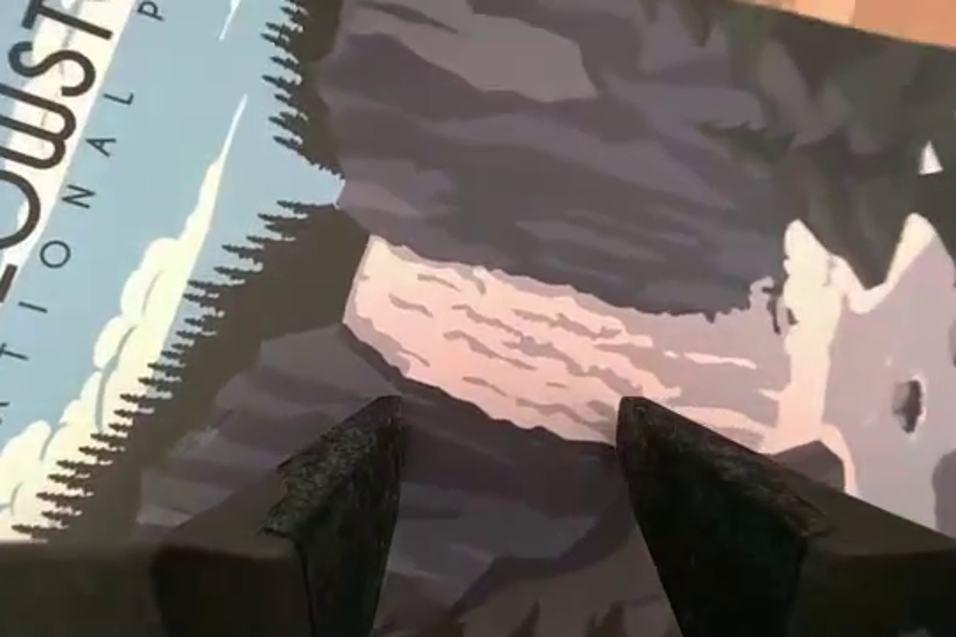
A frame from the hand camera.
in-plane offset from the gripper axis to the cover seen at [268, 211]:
49mm left; 37mm up
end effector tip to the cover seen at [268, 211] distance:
64mm
